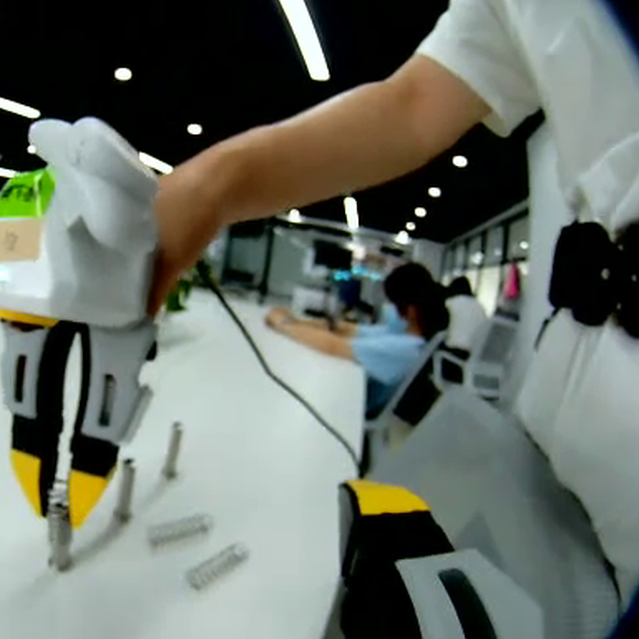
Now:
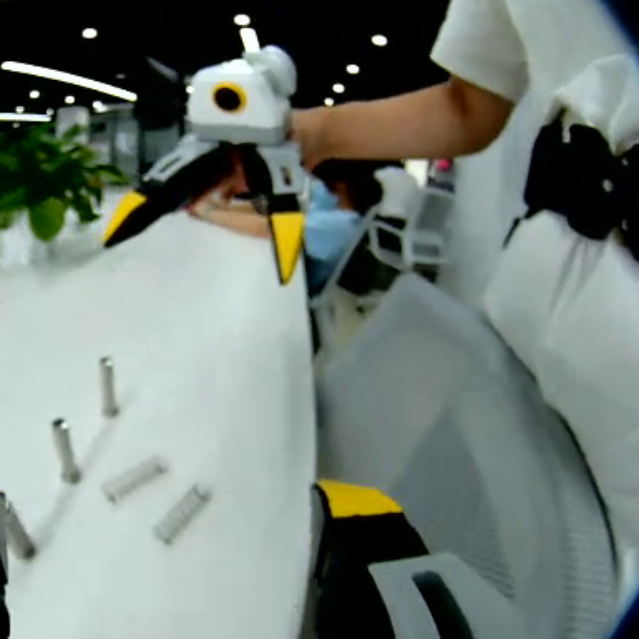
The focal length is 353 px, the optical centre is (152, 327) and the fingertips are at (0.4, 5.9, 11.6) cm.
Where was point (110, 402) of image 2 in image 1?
[171, 465]
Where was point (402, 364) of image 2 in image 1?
[439, 465]
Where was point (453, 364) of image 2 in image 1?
[485, 463]
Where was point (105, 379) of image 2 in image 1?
[173, 442]
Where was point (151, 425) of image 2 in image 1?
[203, 491]
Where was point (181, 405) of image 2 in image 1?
[234, 481]
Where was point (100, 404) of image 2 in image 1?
[163, 462]
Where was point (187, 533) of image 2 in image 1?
[218, 585]
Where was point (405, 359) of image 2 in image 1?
[443, 461]
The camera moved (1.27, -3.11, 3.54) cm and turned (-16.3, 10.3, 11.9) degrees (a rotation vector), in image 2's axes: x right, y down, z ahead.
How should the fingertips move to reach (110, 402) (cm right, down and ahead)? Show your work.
Match in image 1: (171, 465)
Lens distortion: too large to triangulate
Depth ~ 31.0 cm
Right of the camera ~ -3.8 cm
Down from the camera ~ 6.7 cm
From the fingertips = (right, down, depth) - fingertips = (-3.8, 6.7, 31.0) - (0.4, 5.9, 11.6) = (-4.2, 0.8, 19.4) cm
Between the fingers? no
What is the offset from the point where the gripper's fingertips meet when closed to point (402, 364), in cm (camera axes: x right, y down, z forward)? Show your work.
Match in image 1: (439, 465)
Lens distortion: too large to triangulate
Depth ~ 25.2 cm
Right of the camera ~ 21.8 cm
Down from the camera ~ 3.2 cm
From the fingertips = (right, down, depth) - fingertips = (21.8, 3.2, 25.2) - (0.4, 5.9, 11.6) = (21.4, -2.7, 13.6) cm
Between the fingers? no
